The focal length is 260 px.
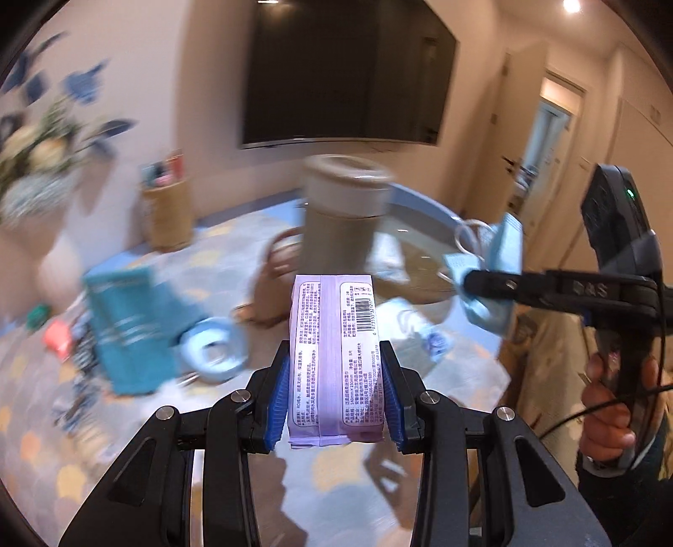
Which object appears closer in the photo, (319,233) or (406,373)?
(406,373)

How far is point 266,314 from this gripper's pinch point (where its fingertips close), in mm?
174

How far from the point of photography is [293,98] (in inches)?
14.98

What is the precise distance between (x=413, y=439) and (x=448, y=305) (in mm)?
366

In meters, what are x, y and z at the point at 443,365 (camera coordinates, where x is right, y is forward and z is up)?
(0.137, 0.289, -0.106)

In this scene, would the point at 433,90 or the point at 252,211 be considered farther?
the point at 433,90

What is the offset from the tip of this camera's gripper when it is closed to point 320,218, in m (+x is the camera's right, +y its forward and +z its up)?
(-0.010, 0.056, 0.081)

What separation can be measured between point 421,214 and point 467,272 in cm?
37.5

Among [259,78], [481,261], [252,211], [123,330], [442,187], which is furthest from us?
[442,187]

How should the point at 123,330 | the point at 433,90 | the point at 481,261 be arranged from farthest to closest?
the point at 433,90 > the point at 123,330 > the point at 481,261

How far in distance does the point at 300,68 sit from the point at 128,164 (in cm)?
34.2

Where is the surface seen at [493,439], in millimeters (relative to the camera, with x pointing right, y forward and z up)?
(46, 54, -46)

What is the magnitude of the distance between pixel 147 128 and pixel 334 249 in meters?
0.396

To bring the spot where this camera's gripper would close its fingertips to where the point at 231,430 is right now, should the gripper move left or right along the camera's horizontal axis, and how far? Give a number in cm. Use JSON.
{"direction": "left", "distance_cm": 2.8}

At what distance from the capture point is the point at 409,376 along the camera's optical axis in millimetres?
86

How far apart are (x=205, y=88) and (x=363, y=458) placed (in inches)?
22.90

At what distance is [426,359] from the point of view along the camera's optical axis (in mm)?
229

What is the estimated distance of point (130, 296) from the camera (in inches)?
7.07

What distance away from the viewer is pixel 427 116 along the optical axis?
2.597 feet

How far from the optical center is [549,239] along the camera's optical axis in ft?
5.919

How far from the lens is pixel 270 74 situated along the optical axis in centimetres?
31.7

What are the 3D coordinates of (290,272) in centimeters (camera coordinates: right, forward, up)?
(-4.8, 28.1, 1.0)

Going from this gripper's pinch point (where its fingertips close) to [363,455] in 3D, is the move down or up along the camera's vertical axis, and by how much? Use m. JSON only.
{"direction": "down", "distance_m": 0.127}

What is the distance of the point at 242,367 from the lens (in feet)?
0.822

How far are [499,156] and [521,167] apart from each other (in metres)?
0.326

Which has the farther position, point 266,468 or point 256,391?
point 266,468

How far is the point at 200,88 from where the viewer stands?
12.49 inches
